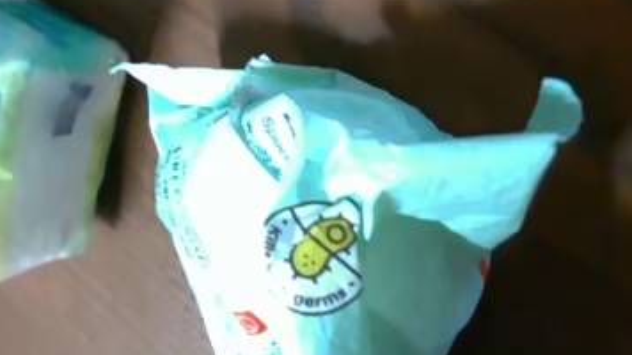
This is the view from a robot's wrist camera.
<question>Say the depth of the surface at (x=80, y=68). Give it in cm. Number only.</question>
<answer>11.1</answer>
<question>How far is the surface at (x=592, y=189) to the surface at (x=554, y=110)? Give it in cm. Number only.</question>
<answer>1.3</answer>
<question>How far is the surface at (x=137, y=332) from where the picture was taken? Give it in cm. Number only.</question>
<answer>14.3</answer>
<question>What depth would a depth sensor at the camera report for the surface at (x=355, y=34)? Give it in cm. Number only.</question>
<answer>9.5</answer>
